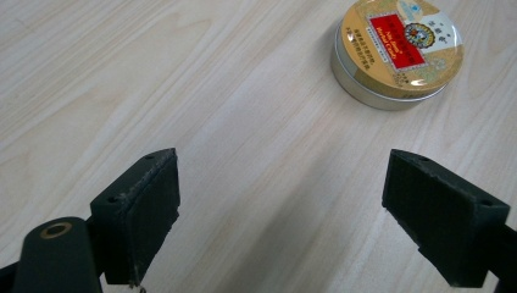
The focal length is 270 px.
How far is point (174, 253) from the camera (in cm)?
13.0
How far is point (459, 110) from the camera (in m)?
0.16
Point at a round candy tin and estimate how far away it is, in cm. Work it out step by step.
Position in the image: (398, 54)
Edge pixels: (333, 54), (462, 54)
Size in pixels = 462 - 333 = 129 px
Actual size ≈ 7.1 cm
Distance = focal length * actual size / size in pixels = 270 * 7.1 / 129 = 14.9 cm
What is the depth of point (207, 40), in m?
0.17
